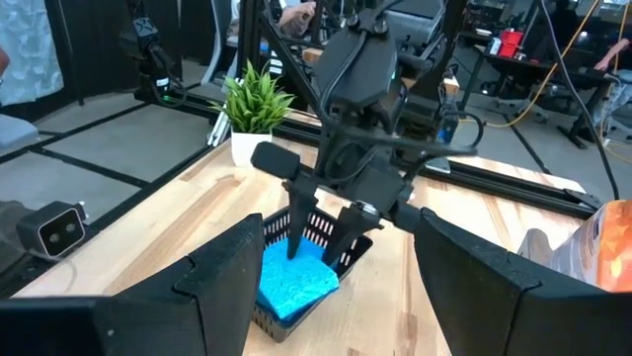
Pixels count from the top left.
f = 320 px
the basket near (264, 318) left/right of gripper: Left.
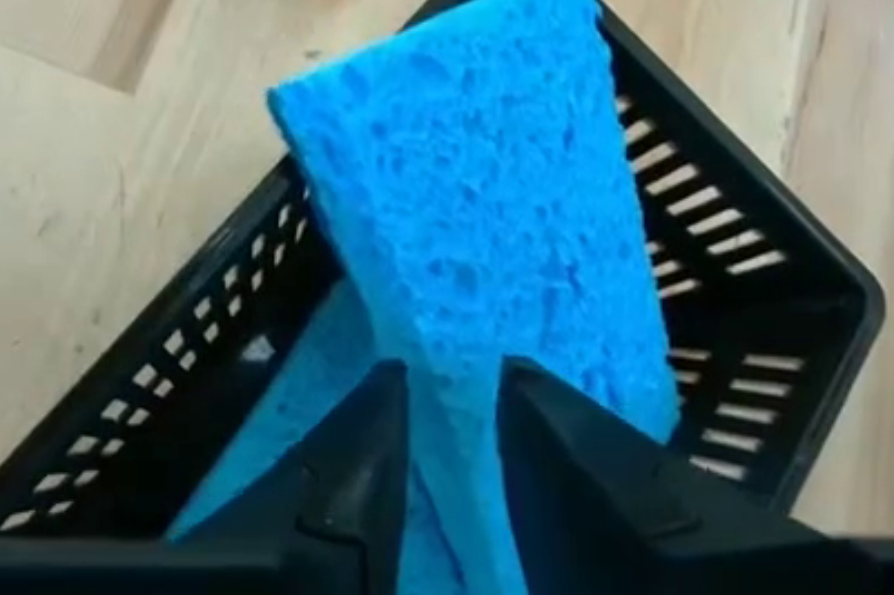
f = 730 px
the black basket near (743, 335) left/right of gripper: Right.
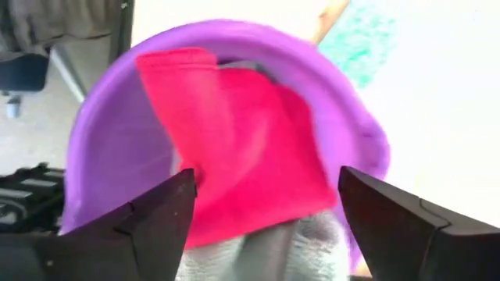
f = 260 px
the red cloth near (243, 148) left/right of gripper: Left.
